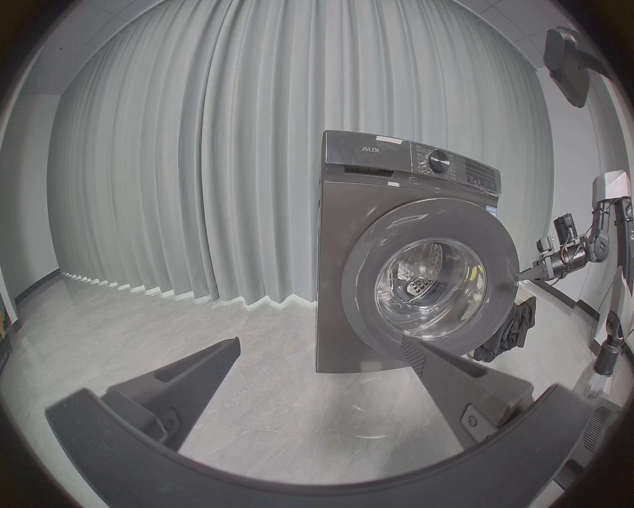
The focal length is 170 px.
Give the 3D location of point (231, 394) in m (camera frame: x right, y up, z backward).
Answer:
(-0.328, -0.543, -0.507)

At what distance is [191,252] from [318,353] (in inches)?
37.66

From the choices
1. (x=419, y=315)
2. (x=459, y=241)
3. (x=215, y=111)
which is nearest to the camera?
(x=459, y=241)

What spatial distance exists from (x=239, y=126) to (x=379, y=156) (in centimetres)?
80.6

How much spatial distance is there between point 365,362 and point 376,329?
21.4cm

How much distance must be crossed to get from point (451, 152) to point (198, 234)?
1.244 m

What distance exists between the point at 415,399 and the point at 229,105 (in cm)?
162.6

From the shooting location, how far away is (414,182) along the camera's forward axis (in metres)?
0.376

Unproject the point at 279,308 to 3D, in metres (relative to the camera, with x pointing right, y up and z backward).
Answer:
(-0.235, -0.351, -1.053)

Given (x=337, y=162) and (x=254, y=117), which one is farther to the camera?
(x=254, y=117)

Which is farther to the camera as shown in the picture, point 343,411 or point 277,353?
point 277,353

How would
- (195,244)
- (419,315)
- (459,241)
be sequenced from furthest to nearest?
(195,244) → (419,315) → (459,241)

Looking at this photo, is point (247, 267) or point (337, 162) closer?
point (337, 162)

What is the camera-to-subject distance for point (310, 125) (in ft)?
2.466

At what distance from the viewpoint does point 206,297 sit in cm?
107.1

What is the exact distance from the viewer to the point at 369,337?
19.93 inches

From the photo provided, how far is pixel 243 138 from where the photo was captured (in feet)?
2.532

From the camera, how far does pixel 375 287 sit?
0.454 meters

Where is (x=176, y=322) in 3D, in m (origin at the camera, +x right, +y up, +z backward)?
(-0.848, -0.418, -0.817)

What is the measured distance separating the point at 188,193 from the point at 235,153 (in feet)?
1.237

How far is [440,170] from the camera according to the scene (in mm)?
347

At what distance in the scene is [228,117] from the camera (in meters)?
0.712

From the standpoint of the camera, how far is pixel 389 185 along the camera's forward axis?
1.259ft
